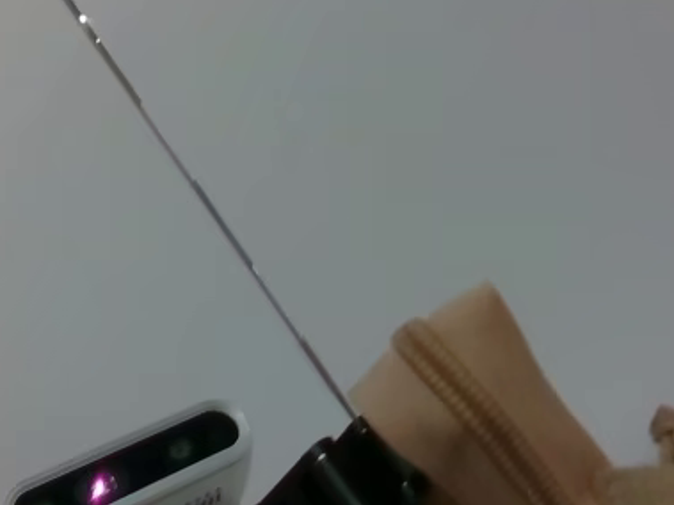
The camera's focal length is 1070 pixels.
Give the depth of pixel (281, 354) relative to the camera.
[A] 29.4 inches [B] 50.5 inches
[A] 29.4 inches
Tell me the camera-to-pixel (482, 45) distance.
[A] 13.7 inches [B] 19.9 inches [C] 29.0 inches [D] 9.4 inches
[C] 29.0 inches
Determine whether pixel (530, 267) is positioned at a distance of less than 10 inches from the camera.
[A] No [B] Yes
[A] No
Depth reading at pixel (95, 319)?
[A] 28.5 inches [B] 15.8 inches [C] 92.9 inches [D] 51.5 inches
[A] 28.5 inches
